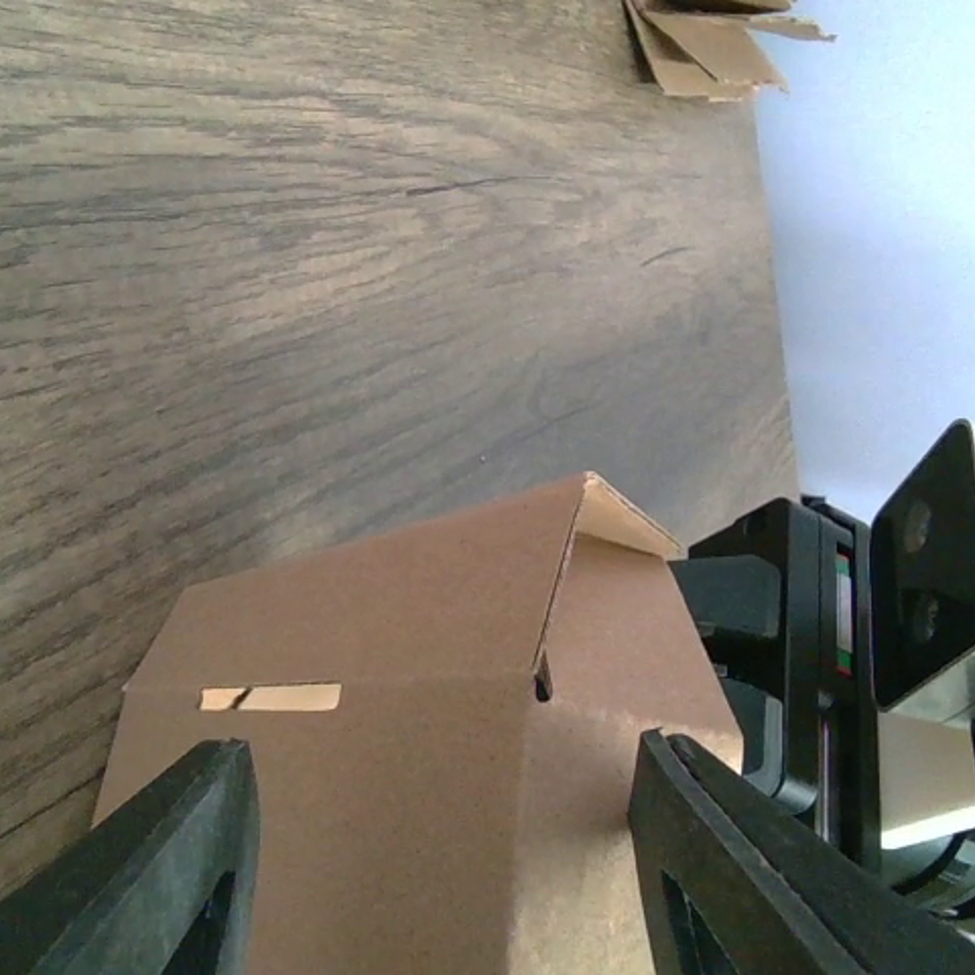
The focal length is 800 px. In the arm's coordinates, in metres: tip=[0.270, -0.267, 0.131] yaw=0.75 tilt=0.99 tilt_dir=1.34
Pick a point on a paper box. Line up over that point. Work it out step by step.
Paper box: pixel (443, 685)
Spot straight below the gripper: (2, 674)
Gap right in the picture ≈ 0.012 m
Gap up in the picture ≈ 0.009 m
Picture right, in the arm's axes = (cos(yaw), sin(yaw)) = (cos(0.75), sin(0.75)) = (0.732, 0.682)
Picture up, in the arm's axes = (-sin(yaw), cos(yaw)) = (-0.682, 0.732)
Move = gap right × picture right + gap up × picture up = 0.012 × (0.732, 0.682) + 0.009 × (-0.682, 0.732) = (0.003, 0.015) m
Goal = tip + move = (0.270, -0.267) + (0.003, 0.015) = (0.273, -0.252) m
Distance to move = √(0.003² + 0.015²) = 0.015 m
Lined up before moving (within 0.02 m)? 0.015 < 0.02, so yes
